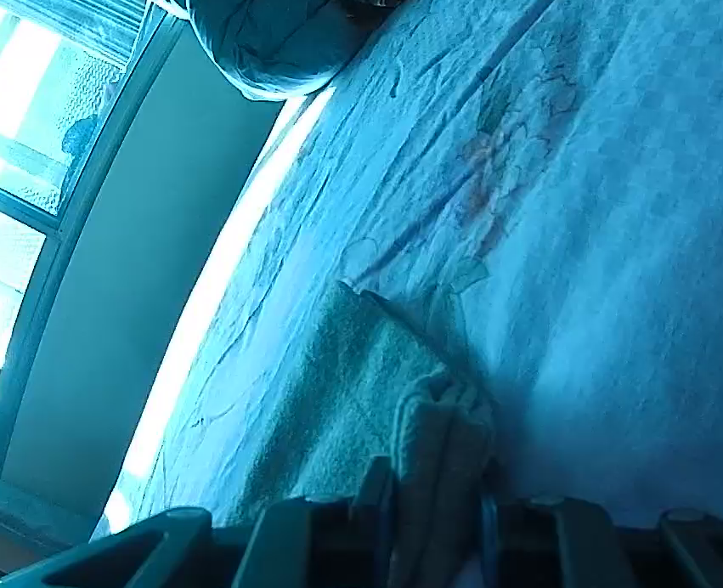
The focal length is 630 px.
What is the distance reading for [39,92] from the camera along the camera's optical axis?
6.090 feet

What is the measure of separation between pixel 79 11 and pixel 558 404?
7.100 feet

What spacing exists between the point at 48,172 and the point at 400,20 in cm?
176.5

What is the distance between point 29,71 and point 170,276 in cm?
88.7

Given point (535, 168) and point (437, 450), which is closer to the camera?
point (437, 450)

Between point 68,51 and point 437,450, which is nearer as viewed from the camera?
point 437,450

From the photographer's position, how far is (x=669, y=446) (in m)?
0.10

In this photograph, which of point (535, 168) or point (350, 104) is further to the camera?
point (350, 104)

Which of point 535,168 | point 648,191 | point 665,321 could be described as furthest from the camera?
point 535,168

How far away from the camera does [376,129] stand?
1.398ft

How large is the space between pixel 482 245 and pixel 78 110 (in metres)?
2.06

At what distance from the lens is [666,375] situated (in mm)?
110

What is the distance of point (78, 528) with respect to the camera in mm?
1798

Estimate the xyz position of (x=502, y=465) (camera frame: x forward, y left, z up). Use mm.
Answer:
(141, -32, -40)

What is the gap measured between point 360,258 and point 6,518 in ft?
6.39

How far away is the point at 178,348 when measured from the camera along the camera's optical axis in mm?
1048

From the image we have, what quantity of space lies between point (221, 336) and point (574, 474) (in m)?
0.51

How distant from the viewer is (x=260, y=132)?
1.79m

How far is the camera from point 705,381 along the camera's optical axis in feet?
0.33

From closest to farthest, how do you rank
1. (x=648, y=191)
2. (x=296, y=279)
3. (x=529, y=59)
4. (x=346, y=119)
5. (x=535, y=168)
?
(x=648, y=191) → (x=535, y=168) → (x=529, y=59) → (x=296, y=279) → (x=346, y=119)

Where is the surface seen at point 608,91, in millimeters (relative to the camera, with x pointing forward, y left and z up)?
(172, -72, 61)

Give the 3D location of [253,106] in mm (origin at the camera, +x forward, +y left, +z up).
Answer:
(1780, 323, 545)

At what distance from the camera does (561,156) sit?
17.9cm
